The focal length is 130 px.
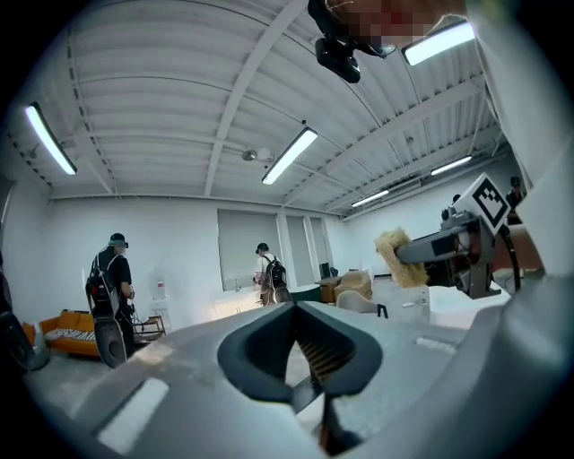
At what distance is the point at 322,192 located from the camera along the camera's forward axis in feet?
11.01

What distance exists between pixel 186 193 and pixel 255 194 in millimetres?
1404

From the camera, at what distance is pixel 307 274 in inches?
141.34

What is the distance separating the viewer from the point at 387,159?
7.063ft

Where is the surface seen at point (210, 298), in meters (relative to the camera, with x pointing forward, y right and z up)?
(2.055, -1.408, -1.172)

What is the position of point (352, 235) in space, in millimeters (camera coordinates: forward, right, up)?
(4684, 2270, -86)

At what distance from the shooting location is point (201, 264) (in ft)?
6.97

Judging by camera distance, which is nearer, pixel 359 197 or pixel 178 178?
pixel 178 178

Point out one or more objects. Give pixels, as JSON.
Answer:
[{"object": "scrubber", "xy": [395, 268]}]

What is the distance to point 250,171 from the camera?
2170 millimetres

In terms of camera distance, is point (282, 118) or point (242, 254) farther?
point (242, 254)

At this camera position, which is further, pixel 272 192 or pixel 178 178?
pixel 272 192

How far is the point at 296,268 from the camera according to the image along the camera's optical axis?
343.5 centimetres

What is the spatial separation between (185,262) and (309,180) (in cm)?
276.8

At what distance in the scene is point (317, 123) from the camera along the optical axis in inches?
55.60

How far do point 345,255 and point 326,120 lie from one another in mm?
4199

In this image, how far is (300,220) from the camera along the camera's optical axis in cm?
401.4

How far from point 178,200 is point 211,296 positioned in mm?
1888
